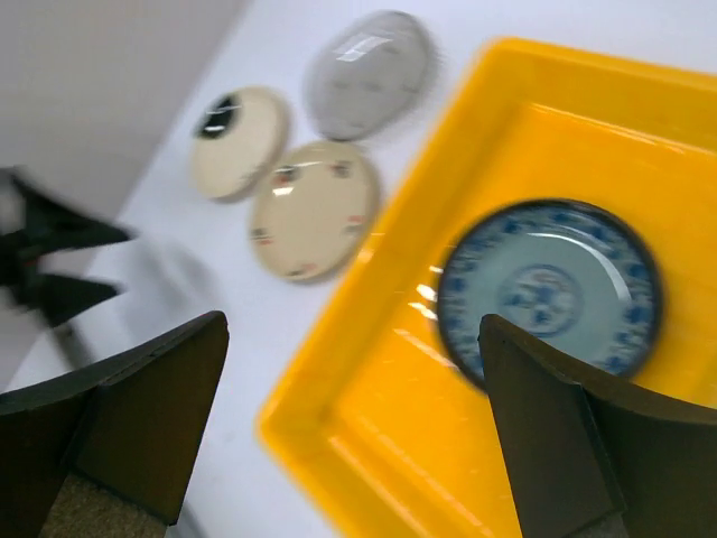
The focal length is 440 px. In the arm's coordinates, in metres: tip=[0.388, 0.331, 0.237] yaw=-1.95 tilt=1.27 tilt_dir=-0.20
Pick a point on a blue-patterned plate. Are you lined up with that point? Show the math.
Blue-patterned plate: at (556, 266)
Where the gripper would land if lowered vertically: (503, 379)
Gap right in the image ≈ 0.049 m
Gap up in the image ≈ 0.073 m
Image right, in the arm's axes = (cos(yaw), sin(yaw)) = (cos(-1.95), sin(-1.95)) = (-0.370, -0.929)
Image up, in the arm's axes = (-sin(yaw), cos(yaw)) = (0.929, -0.370)
Move = gap right · image right + gap up · image up = 0.049 · (-0.370, -0.929) + 0.073 · (0.929, -0.370) = (0.050, -0.073) m
New position = tip + move = (0.388, 0.331) + (0.050, -0.073) = (0.438, 0.258) m
Distance to move = √(0.050² + (-0.073)²) = 0.088 m
Lined up (within 0.02 m)? 0.088 ≥ 0.02, so no
